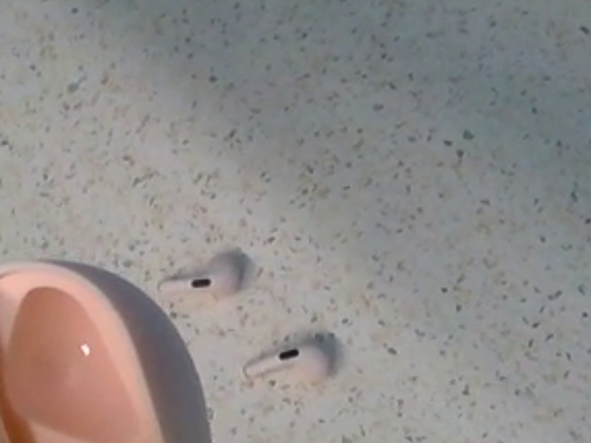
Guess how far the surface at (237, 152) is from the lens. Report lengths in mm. Maybe 347 millimetres.
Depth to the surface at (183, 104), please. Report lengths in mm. It's 353 millimetres away.
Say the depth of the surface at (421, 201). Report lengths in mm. Estimated at 343 millimetres.
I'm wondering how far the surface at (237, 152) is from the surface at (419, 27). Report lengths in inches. Somewhere around 3.8 inches.
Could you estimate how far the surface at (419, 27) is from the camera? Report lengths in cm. The surface at (419, 27) sits about 36.5 centimetres away.
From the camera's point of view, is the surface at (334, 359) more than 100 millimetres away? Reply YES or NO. YES
